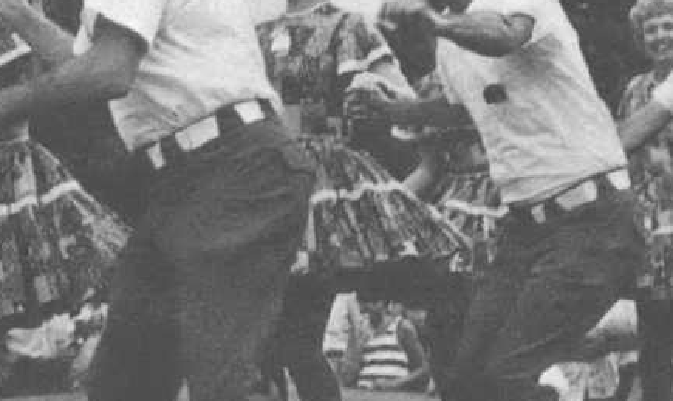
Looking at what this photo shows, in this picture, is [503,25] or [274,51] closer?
[503,25]

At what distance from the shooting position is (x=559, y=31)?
3593 millimetres

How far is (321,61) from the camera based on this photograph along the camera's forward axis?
14.8 feet

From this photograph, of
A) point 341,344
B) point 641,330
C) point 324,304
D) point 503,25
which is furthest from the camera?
point 341,344

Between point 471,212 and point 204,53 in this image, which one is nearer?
point 204,53

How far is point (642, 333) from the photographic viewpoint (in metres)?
5.69

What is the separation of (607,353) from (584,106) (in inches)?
177

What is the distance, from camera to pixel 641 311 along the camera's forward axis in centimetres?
566

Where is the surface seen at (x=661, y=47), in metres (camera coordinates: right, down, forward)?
(1.26, -0.59, 5.88)

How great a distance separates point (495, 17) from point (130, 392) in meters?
1.21

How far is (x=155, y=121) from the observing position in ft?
9.51

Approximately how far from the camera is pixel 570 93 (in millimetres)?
3656

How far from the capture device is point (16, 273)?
11.3 feet

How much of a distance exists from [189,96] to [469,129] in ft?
7.81

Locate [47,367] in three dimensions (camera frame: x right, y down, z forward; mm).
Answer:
(-1670, 964, 8715)

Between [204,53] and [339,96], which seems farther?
[339,96]

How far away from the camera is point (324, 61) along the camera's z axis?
450cm

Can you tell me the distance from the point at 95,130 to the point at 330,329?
286 centimetres

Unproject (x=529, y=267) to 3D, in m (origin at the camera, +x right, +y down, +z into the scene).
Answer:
(0.47, 0.16, 3.65)

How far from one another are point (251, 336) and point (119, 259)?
34 centimetres

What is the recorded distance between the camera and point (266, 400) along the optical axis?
279cm

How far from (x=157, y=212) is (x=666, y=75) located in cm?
344

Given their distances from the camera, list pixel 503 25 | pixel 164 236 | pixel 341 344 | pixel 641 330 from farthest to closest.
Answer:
pixel 341 344, pixel 641 330, pixel 503 25, pixel 164 236
